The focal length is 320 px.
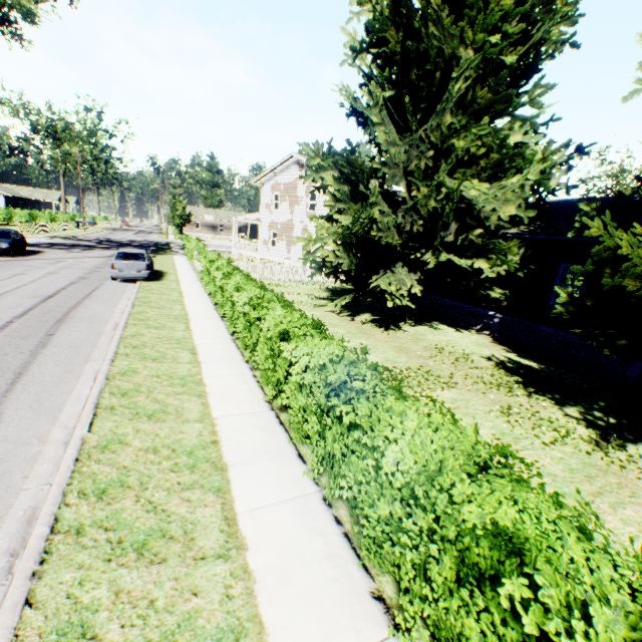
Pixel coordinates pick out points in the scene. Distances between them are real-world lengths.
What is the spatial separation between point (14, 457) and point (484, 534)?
19.9ft

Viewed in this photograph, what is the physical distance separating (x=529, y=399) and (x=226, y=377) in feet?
25.6

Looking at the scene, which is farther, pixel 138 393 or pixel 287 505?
pixel 138 393

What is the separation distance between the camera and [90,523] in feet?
12.0

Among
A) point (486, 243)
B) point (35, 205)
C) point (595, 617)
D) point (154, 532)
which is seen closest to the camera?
point (595, 617)

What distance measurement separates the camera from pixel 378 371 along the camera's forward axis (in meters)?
4.92

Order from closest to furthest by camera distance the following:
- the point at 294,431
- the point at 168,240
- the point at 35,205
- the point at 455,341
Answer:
the point at 294,431, the point at 455,341, the point at 168,240, the point at 35,205

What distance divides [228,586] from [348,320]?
39.0ft

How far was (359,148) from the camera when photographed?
2709 inches

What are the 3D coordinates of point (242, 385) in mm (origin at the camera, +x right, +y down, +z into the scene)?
(-1780, 1463, 7258)

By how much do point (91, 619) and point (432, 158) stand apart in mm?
14110

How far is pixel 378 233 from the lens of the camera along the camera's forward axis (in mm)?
11969

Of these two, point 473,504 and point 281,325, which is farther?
point 281,325

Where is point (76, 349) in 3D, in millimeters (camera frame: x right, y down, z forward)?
(-6385, 747, 8391)

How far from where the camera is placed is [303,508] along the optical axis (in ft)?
13.8

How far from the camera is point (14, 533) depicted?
3.58 meters

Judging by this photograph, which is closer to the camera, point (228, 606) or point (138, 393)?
point (228, 606)

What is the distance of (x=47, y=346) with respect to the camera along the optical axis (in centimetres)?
836

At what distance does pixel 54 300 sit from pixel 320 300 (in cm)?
1190

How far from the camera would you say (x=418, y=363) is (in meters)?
10.2

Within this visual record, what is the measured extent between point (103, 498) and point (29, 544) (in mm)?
738

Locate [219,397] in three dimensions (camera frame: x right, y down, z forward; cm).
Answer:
(-211, 159, 664)

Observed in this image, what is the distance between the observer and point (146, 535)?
11.8ft
